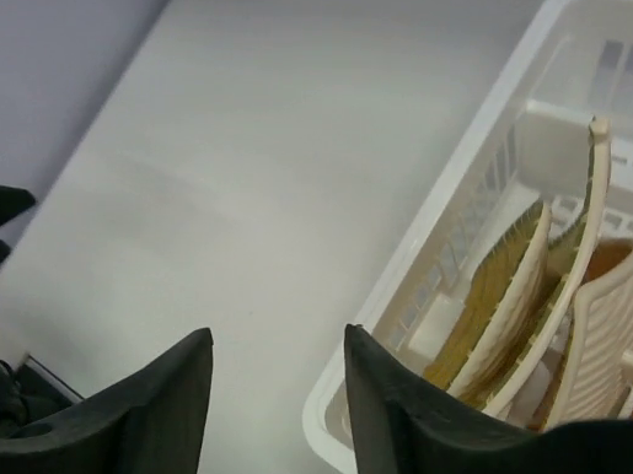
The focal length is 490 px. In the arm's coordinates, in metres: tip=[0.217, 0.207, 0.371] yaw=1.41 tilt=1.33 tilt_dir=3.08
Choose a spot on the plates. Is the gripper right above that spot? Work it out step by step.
Plates: pixel (508, 296)
Where the gripper would land: (428, 443)
Gap right in the picture ≈ 0.076 m
Gap up in the picture ≈ 0.050 m
Picture right, in the arm's axes = (cos(yaw), sin(yaw)) = (cos(1.41), sin(1.41)) = (0.160, 0.987)
Picture up, in the arm's axes = (-sin(yaw), cos(yaw)) = (-0.987, 0.160)
Move = gap right × picture right + gap up × picture up = 0.076 × (0.160, 0.987) + 0.050 × (-0.987, 0.160) = (-0.037, 0.083) m
New position = tip + move = (0.217, 0.207) + (-0.037, 0.083) = (0.180, 0.290) m
Distance to move = √((-0.037)² + 0.083²) = 0.091 m
Lined up (within 0.02 m)? 0.091 ≥ 0.02, so no
